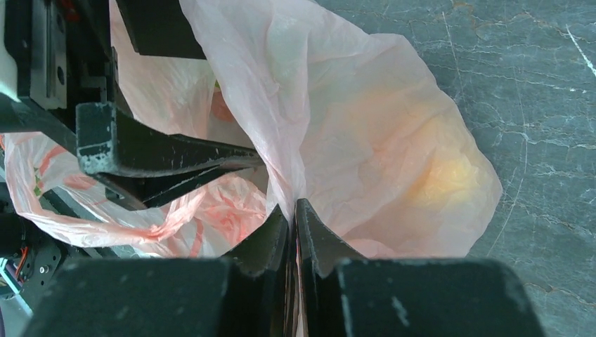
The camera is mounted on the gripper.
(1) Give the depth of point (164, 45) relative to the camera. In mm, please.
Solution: 187
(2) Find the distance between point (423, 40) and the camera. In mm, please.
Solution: 266
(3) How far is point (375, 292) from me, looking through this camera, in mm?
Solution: 31
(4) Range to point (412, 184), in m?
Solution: 0.22
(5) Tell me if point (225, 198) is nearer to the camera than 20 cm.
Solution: no
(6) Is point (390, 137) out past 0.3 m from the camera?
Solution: no
